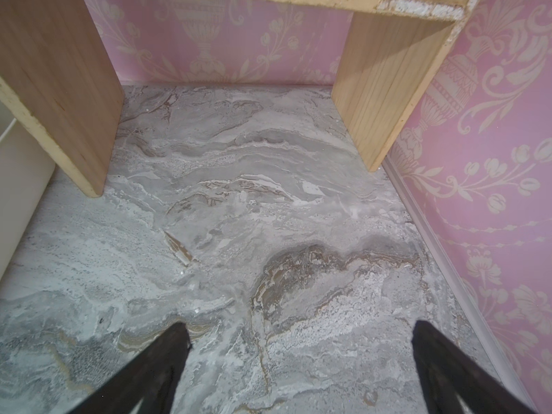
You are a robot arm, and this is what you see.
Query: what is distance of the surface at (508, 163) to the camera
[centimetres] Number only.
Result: 25.8
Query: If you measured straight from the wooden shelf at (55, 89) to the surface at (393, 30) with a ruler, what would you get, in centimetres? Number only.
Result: 37.8
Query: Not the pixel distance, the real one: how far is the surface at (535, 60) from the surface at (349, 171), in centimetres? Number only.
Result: 23.5
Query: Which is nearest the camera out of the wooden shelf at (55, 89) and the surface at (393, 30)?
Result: wooden shelf at (55, 89)
